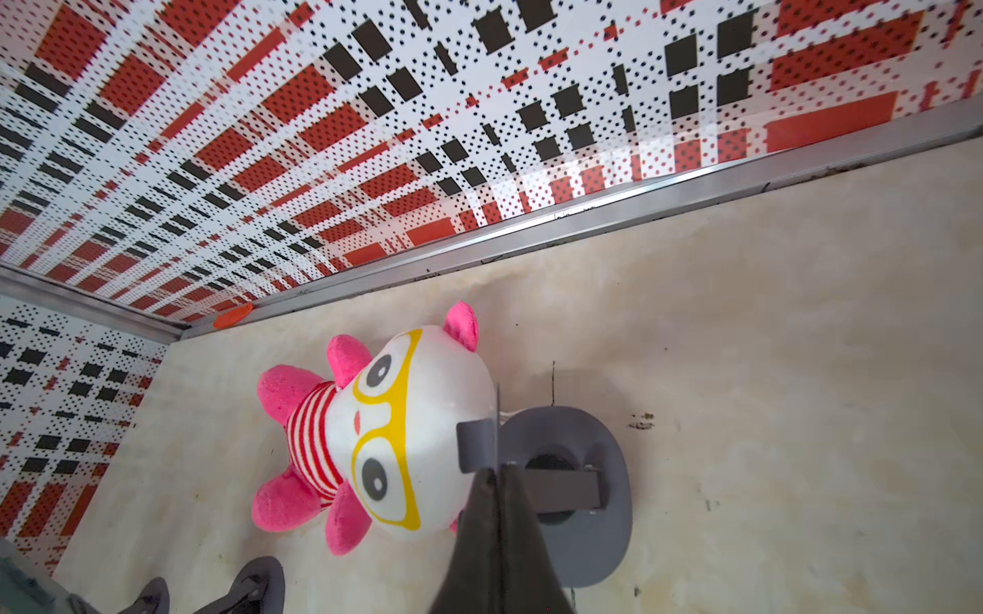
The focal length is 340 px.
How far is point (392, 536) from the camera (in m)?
0.258
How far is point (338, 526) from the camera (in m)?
0.214
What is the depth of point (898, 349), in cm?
16.9
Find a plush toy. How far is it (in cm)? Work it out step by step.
Position in the image: (370, 427)
Endpoints: (343, 335), (394, 534)
Apparent size = √((394 − 343)² + (534 − 335)²) = 205 px
Actual size ≈ 12.5 cm
Depth = focal length × actual size ÷ apparent size = 340 × 12.5 ÷ 205 = 20.7 cm
